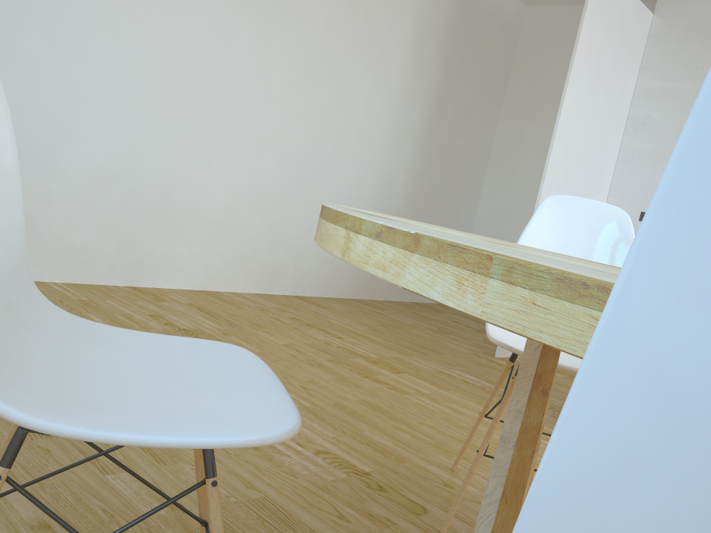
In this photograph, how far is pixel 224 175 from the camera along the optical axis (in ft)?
13.0

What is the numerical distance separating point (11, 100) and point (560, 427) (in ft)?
10.9

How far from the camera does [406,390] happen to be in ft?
9.52

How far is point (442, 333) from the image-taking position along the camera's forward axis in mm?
4521

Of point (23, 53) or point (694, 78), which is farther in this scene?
point (694, 78)

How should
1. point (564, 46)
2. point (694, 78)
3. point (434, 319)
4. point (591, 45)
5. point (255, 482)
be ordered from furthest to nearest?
point (564, 46) > point (434, 319) > point (694, 78) > point (591, 45) > point (255, 482)

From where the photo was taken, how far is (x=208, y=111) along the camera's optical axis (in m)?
3.78

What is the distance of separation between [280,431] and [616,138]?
4.39 metres

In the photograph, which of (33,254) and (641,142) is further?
(641,142)

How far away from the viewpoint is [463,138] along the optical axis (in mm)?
5658

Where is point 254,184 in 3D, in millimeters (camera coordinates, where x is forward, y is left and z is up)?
(4151, 619, 503)

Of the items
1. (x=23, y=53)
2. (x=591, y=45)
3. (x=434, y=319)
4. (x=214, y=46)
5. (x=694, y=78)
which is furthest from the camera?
(x=434, y=319)

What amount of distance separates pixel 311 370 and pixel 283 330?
0.68 meters

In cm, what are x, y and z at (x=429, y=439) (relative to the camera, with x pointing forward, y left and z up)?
(236, -25, -59)

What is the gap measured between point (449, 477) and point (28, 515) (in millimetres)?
1170

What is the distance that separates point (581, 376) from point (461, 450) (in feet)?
6.48

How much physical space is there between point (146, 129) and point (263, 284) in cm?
131

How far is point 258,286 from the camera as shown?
4376 mm

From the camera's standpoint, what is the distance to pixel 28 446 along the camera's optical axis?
1628 millimetres

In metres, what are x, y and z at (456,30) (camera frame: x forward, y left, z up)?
(5.25, -0.79, 1.84)

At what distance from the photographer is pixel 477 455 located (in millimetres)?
1720

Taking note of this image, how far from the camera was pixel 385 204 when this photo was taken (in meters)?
5.12

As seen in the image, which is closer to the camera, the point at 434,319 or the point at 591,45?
the point at 591,45
